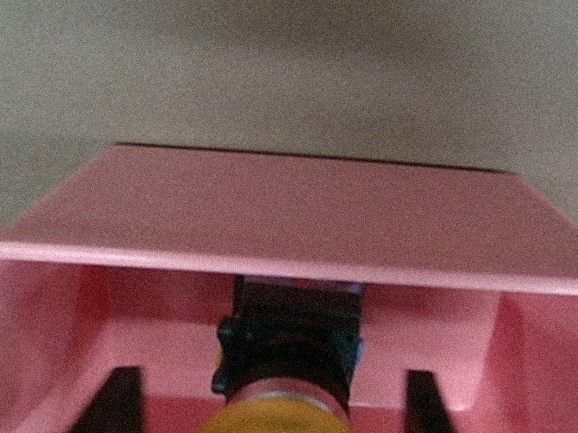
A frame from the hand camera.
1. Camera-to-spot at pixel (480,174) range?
0.195 m.
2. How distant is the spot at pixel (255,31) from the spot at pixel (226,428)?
0.101 m.
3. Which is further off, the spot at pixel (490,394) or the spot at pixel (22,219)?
The spot at pixel (490,394).
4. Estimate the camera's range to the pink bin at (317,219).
0.152 m.
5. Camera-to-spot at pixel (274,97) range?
0.185 m.
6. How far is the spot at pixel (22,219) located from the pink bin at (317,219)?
0.063 m.
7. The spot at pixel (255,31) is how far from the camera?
0.177 m.
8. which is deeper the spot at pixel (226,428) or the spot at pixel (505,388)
The spot at pixel (505,388).
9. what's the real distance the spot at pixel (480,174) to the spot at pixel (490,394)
0.079 m.
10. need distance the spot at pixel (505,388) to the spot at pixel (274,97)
0.118 m.
